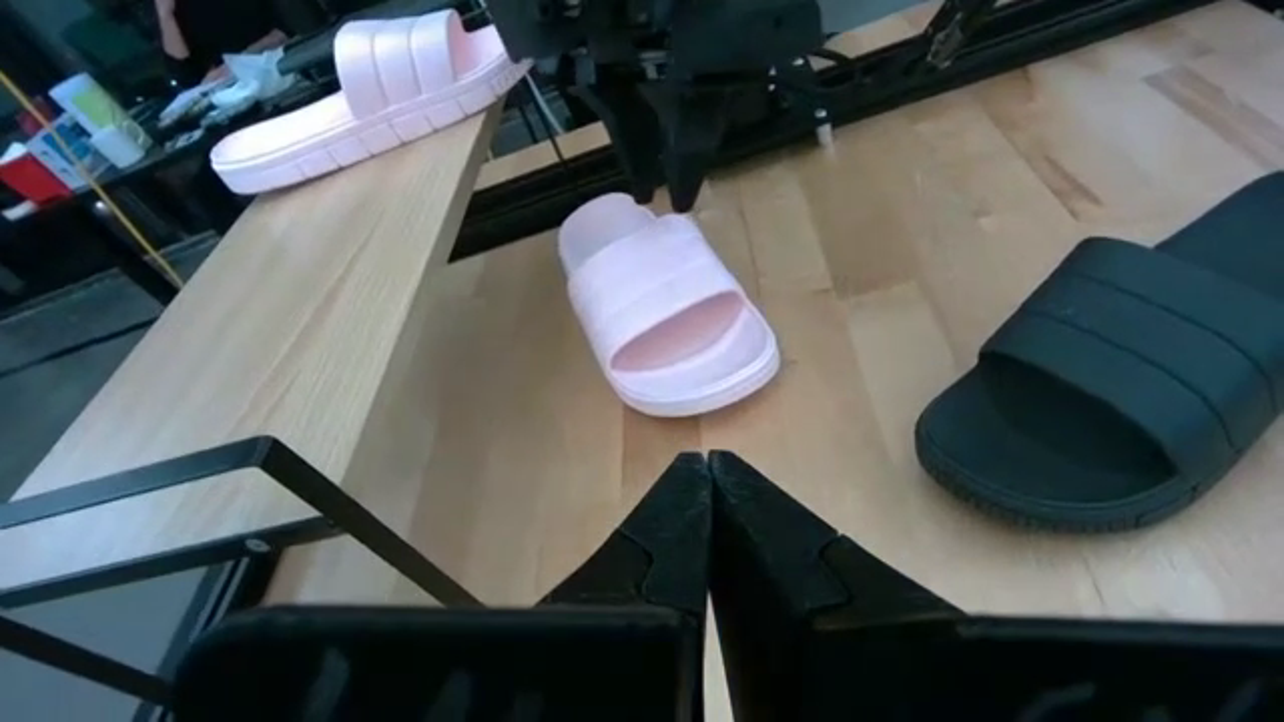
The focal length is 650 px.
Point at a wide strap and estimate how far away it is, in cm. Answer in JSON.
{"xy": [657, 271], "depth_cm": 38.4}
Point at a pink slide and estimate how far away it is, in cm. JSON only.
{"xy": [679, 333], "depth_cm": 38.1}
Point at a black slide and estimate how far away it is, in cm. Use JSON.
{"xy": [1116, 400], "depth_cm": 24.0}
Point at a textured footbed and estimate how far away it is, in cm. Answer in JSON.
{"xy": [1028, 448], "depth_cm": 26.7}
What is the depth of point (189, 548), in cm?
22.0
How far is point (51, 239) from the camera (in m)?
3.876
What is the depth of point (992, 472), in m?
0.266
